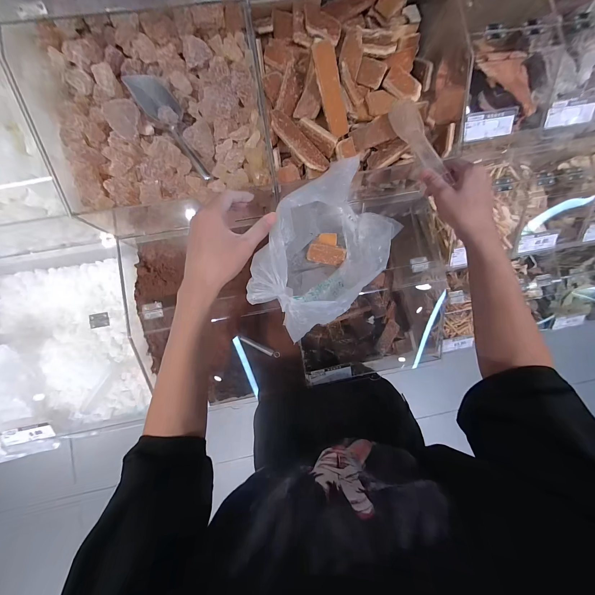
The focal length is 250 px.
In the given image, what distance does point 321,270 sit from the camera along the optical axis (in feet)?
1.75

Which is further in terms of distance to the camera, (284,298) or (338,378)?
(338,378)

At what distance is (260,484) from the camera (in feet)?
1.10

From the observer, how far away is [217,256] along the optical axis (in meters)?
0.30

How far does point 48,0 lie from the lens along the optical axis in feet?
1.24

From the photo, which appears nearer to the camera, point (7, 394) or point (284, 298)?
point (284, 298)

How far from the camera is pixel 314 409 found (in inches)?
20.40

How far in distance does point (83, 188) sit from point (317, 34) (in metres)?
0.51

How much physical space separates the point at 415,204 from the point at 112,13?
0.71 meters

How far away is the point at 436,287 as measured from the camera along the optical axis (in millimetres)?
655

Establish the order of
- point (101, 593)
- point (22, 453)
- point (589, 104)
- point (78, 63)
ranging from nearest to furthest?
point (101, 593)
point (78, 63)
point (589, 104)
point (22, 453)

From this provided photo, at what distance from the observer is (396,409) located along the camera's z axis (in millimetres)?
489

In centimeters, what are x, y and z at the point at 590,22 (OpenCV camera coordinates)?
(50.9, -47.8, 44.0)

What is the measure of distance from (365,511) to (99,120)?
0.69 metres

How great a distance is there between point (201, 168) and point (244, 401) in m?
0.50

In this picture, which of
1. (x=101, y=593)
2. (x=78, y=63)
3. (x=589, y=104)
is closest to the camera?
(x=101, y=593)

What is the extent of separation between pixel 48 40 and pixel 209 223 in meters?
0.43

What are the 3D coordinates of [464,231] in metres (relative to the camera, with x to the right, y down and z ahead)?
(0.237, -0.094, 0.359)

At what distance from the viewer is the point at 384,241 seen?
478 mm

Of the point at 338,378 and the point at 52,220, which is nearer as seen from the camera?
the point at 52,220

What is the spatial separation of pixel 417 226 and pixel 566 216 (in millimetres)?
353

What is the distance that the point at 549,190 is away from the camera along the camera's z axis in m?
0.63

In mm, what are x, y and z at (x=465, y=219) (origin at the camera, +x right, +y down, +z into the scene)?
(235, -110, 355)
